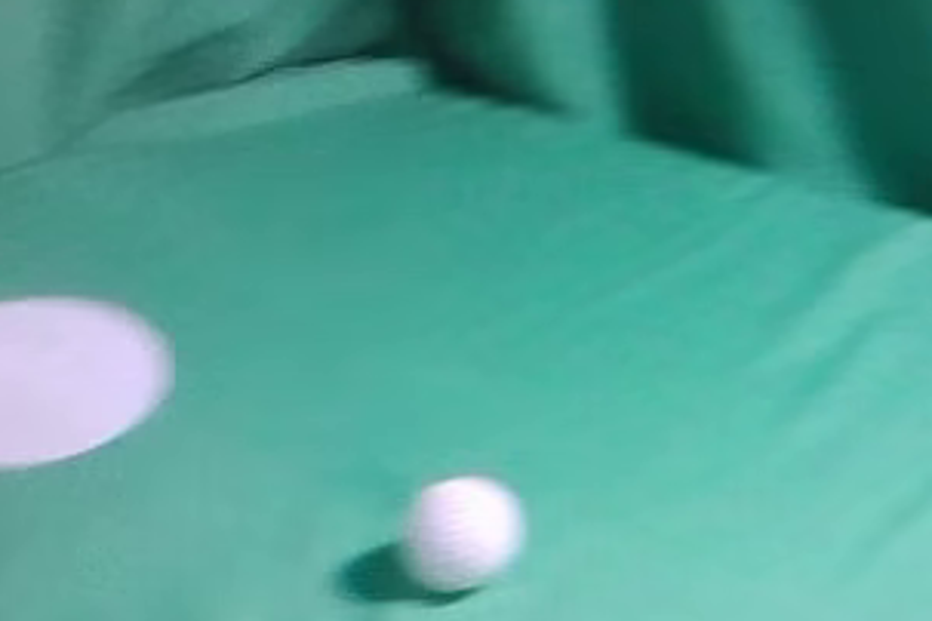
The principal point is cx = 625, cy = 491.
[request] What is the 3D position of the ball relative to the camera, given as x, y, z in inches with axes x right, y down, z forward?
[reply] (-2.4, 0.6, 21.1)
